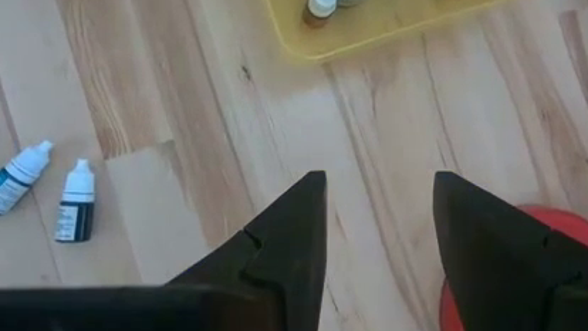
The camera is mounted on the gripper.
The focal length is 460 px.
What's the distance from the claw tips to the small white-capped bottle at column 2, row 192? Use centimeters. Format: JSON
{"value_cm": 25.5}

